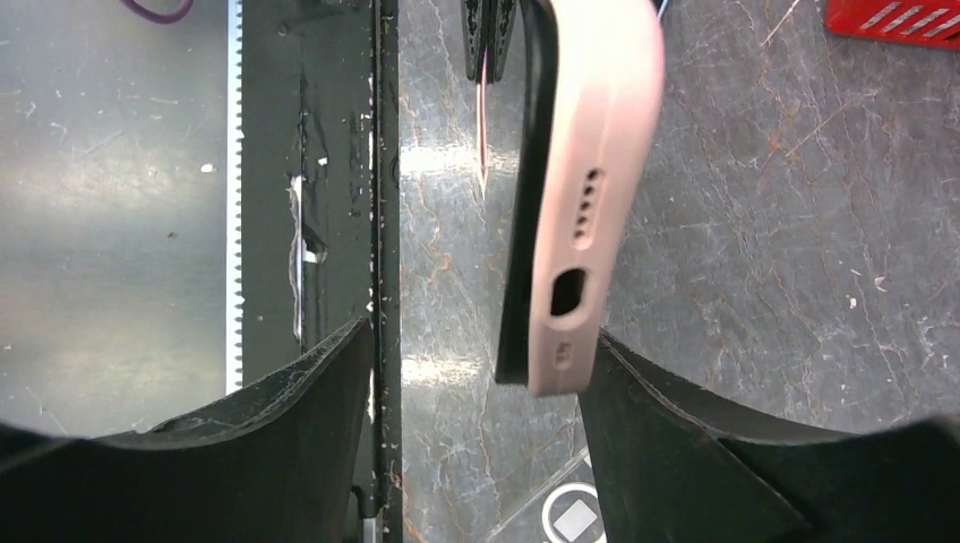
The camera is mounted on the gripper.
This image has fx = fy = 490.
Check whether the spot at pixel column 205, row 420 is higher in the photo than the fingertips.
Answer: no
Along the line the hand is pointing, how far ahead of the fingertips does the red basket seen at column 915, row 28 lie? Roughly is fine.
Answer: around 26 cm
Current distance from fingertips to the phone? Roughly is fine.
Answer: around 11 cm
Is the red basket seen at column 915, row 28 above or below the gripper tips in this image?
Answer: above
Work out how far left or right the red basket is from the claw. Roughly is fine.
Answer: right by 31 cm
